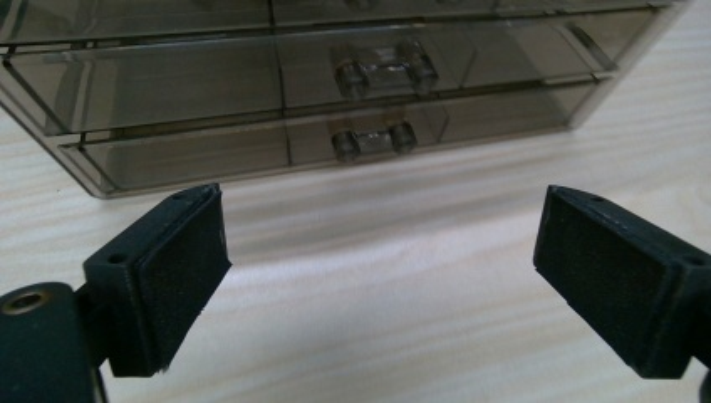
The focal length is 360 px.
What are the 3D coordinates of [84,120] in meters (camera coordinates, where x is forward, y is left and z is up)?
(0.117, 0.088, 0.026)

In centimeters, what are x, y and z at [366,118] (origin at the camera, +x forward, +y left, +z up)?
(14.8, -0.5, 3.4)

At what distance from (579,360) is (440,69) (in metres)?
0.121

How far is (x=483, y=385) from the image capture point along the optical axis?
129 millimetres

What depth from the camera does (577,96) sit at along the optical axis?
171 millimetres

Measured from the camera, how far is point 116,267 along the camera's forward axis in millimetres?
62

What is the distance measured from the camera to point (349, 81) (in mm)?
120

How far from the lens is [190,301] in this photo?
8.0 centimetres

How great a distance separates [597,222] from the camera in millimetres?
78

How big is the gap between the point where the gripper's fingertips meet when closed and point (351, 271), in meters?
0.042

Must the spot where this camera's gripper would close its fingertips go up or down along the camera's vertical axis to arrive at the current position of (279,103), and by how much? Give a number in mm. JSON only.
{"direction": "up", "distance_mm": 42}

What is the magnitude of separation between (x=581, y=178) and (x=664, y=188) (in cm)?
4.4

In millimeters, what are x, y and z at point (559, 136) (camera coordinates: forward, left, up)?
(194, -111, 34)

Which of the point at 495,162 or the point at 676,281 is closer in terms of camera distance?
the point at 676,281

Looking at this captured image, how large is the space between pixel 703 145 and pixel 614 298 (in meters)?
0.197

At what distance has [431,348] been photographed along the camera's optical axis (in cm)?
13.4

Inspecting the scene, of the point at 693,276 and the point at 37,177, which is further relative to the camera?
the point at 37,177

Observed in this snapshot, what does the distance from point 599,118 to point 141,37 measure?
0.736 ft

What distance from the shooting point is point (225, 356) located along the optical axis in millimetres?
127

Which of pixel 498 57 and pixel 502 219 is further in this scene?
pixel 502 219

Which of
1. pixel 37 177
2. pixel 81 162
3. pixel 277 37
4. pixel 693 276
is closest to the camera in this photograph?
pixel 693 276

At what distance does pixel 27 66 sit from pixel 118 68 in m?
0.021

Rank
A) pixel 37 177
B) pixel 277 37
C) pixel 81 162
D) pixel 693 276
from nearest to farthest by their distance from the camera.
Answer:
pixel 693 276, pixel 277 37, pixel 81 162, pixel 37 177

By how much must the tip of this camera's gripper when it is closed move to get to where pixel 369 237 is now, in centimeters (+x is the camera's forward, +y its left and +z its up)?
(4.2, 0.4, -0.9)

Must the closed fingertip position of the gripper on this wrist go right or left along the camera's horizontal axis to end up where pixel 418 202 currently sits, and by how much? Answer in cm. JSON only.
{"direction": "right", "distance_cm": 1.9}

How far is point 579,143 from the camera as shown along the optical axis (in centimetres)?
19.3

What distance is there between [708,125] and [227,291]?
0.910ft
